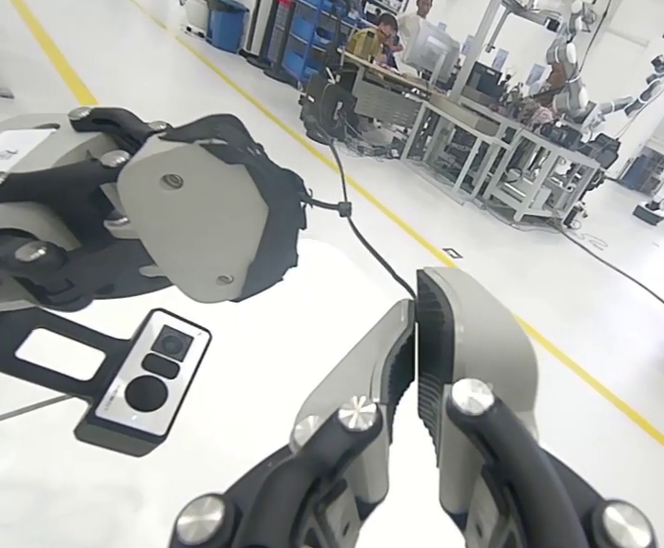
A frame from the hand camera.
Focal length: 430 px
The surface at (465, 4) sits 4.97 m from the camera.
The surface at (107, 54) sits 3.52 m from the camera.
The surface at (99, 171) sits 0.14 m from the camera.
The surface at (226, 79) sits 4.29 m from the camera.
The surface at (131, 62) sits 3.59 m from the camera.
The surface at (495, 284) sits 2.55 m from the camera.
